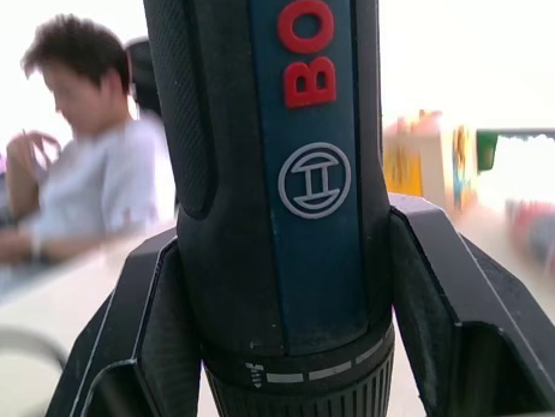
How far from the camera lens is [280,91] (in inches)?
2.49

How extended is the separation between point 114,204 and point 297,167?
944mm

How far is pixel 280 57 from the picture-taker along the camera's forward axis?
6.2cm

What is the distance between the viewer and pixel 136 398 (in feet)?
0.198

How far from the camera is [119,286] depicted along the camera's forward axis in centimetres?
7.3

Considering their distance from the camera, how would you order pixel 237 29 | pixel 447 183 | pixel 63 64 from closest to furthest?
pixel 237 29 < pixel 447 183 < pixel 63 64

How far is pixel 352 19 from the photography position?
0.064 m

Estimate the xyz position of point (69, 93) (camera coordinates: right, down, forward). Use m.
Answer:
(-0.451, -0.249, 0.984)

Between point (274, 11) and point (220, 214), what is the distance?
0.029m

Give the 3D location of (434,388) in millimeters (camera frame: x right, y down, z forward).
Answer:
(22, 25, 67)

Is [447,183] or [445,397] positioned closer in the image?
[445,397]

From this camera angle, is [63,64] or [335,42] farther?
[63,64]

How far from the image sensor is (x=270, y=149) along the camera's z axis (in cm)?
6.5

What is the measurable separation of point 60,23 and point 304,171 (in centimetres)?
108.5

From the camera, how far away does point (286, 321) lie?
0.075 meters

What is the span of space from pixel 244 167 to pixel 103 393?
0.035m

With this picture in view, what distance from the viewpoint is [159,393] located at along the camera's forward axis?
6.3 centimetres

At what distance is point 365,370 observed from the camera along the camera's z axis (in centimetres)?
8.3

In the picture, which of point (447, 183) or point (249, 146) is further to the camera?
point (447, 183)

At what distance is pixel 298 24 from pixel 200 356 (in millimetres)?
59

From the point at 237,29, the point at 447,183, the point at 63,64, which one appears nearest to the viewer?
the point at 237,29

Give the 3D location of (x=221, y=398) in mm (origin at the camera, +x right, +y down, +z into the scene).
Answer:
(-11, 36, 89)

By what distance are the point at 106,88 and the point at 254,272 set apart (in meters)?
1.036
